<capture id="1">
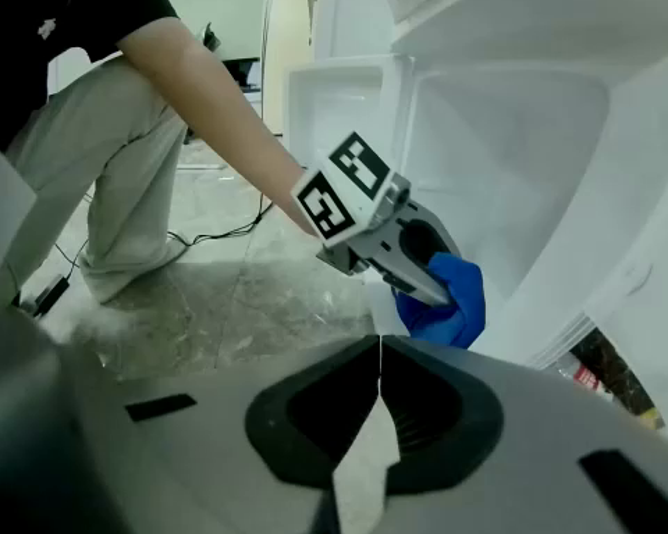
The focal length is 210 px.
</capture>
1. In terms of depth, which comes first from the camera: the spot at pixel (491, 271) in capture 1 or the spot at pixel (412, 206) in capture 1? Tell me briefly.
The spot at pixel (412, 206) in capture 1, by the look of it.
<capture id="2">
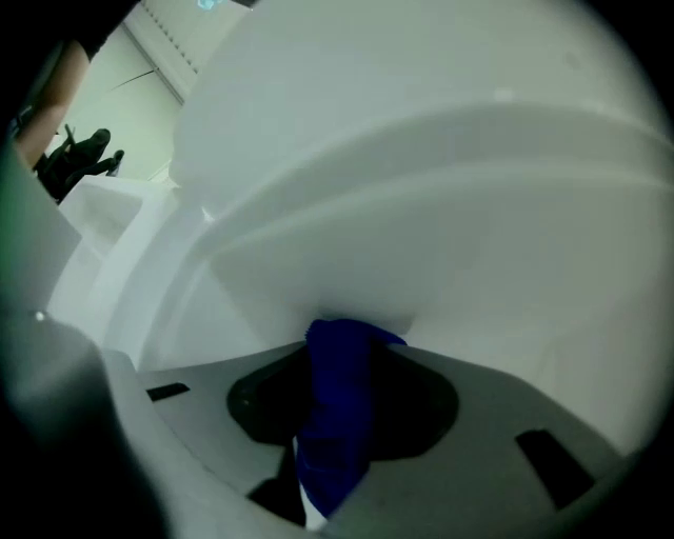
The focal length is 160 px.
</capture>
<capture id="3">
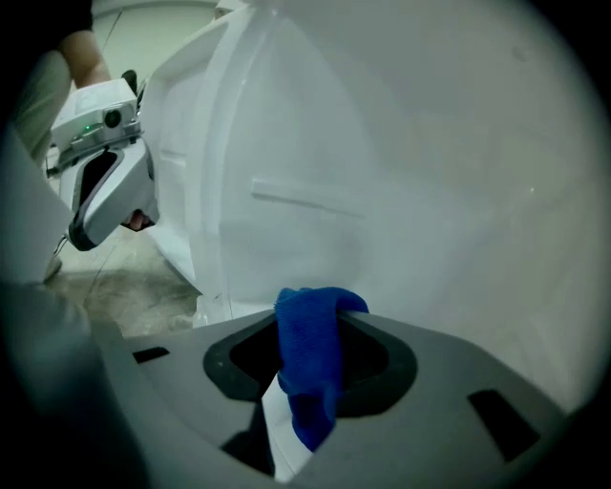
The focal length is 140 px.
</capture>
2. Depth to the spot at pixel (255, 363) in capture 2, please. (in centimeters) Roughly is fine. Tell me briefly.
6 cm from the camera.
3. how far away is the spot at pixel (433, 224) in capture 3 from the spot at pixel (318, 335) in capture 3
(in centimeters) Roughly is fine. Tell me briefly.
Around 15 cm, point to point.
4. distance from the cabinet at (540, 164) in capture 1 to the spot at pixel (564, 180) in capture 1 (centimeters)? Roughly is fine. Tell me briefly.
The distance is about 4 cm.
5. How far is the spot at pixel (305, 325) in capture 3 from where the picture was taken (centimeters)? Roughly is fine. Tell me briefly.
It's about 8 cm away.
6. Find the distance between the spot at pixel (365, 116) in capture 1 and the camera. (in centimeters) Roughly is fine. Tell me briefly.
About 31 cm from the camera.
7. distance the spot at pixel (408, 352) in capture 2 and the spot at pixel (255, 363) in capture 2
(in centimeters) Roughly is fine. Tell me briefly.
Around 8 cm.
